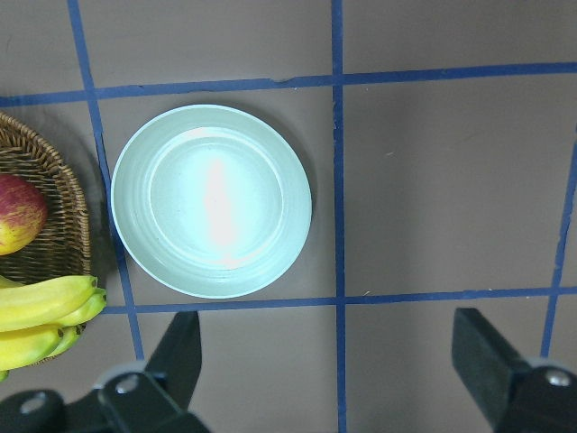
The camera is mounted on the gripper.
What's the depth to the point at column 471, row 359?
It's about 13 cm away.
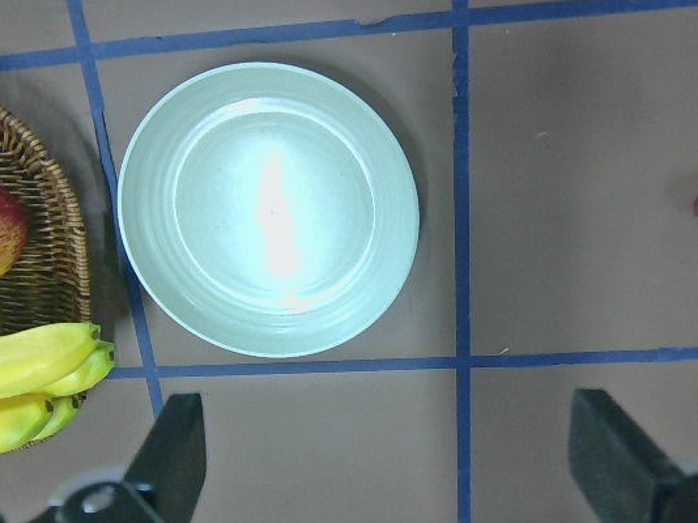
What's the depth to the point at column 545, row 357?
It's about 44 cm away.
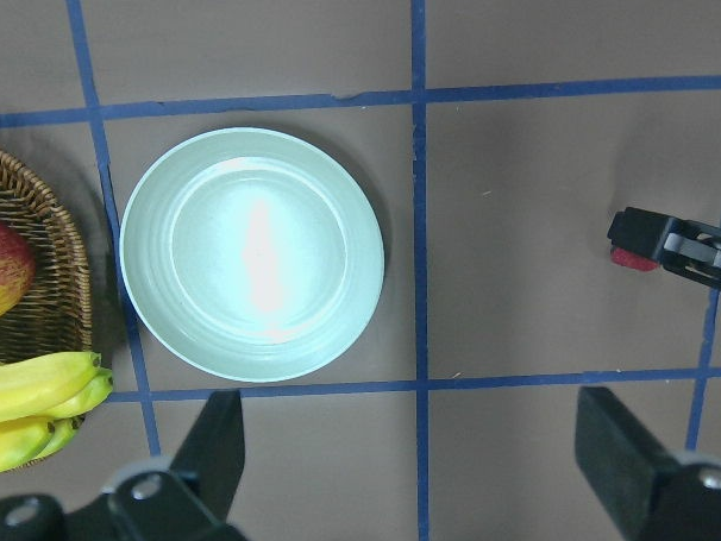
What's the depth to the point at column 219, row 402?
It's about 14 cm away.
